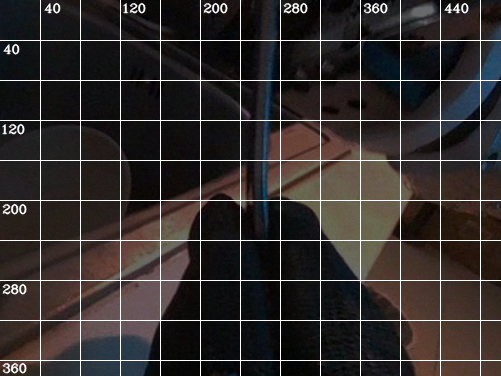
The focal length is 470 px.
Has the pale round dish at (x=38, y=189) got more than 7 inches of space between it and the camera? yes
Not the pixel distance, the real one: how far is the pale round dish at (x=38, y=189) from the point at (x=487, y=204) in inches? 14.1 inches
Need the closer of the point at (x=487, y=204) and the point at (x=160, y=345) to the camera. the point at (x=160, y=345)
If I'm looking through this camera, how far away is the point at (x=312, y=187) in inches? 13.1 inches
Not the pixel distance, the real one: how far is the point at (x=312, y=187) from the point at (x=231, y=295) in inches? 10.8 inches
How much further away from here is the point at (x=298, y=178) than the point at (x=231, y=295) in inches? 10.6 inches
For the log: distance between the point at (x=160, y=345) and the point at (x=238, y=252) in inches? 0.7 inches
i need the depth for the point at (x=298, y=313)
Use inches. 2.5 inches
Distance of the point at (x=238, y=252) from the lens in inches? 2.9 inches
